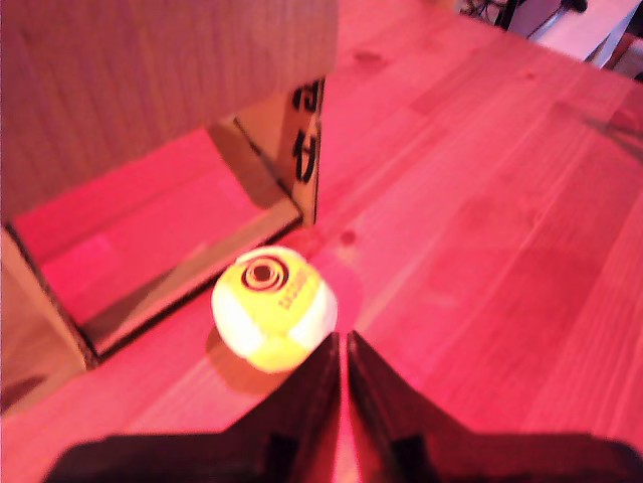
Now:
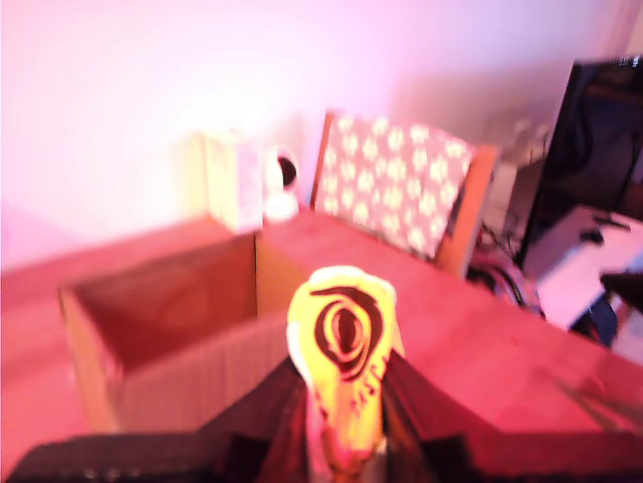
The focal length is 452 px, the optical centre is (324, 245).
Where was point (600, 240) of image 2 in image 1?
[583, 7]
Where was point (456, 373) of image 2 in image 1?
[464, 115]
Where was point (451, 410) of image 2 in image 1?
on the gripper
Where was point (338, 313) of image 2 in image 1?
moved
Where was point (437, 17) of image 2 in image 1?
out of view
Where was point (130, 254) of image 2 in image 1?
out of view
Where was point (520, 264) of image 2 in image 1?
[506, 25]
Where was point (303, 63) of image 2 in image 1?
out of view
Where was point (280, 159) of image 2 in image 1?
out of view
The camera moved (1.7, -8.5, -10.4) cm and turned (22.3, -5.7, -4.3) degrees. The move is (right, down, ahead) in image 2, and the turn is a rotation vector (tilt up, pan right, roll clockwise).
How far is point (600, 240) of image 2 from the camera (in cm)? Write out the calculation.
In image 1: (583, 7)
Lens distortion: small
Without the rotation = (583, 7) rotated by (-22.3, 5.7, 4.3) degrees = (624, 214)
Disparity in y = 214 - 240 = -26 px
Pixels from centre = 214 - 245 = -31 px
Depth = (focal length * move down - pixels from centre * move ahead) / disparity = (452 * (-8.5) - (-31) * (-10.4)) / (-26) = (-3842 - 322.4) / (-26) = -4164.4 / (-26) = 160.2 cm
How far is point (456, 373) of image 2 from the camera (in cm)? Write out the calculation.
In image 1: (464, 115)
Lens distortion: small
Without the rotation = (464, 115) rotated by (-22.3, 5.7, 4.3) degrees = (513, 306)
Disparity in y = 306 - 373 = -67 px
Pixels from centre = 306 - 245 = 61 px
Depth = (focal length * move down - pixels from centre * move ahead) / disparity = (452 * (-8.5) - 61 * (-10.4)) / (-67) = (-3842 - (-634.4)) / (-67) = -3207.6 / (-67) = 47.9 cm
